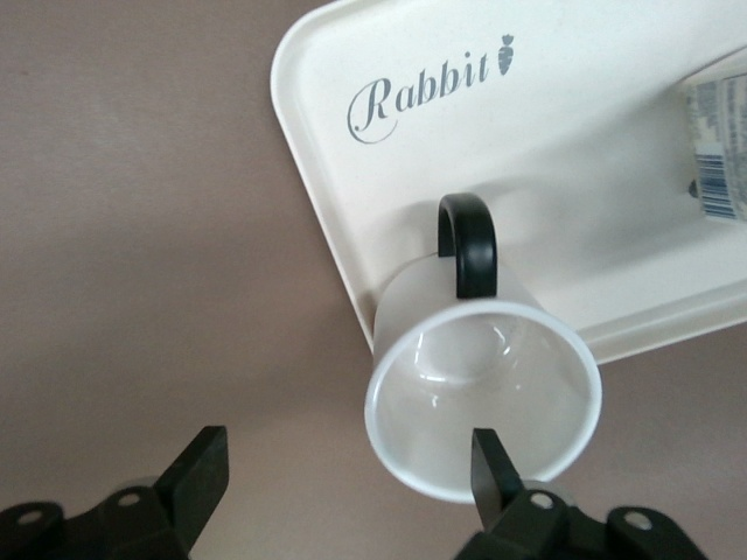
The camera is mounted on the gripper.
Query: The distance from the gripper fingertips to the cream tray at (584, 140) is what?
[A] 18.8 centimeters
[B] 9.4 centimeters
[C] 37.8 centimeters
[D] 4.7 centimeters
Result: [A] 18.8 centimeters
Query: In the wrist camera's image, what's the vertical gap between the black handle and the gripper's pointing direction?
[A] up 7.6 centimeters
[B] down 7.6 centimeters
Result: [A] up 7.6 centimeters
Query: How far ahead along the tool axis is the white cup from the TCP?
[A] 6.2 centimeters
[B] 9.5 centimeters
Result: [B] 9.5 centimeters
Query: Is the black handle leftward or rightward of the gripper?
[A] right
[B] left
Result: [A] right
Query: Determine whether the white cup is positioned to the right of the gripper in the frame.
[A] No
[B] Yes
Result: [B] Yes
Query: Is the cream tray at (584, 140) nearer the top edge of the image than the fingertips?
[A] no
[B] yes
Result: [B] yes
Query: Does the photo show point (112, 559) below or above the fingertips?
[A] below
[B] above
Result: [A] below
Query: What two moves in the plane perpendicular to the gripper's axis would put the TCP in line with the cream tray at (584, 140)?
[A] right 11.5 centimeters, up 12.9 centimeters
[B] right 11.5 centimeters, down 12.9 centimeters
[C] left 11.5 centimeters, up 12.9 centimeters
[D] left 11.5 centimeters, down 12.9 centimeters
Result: [A] right 11.5 centimeters, up 12.9 centimeters
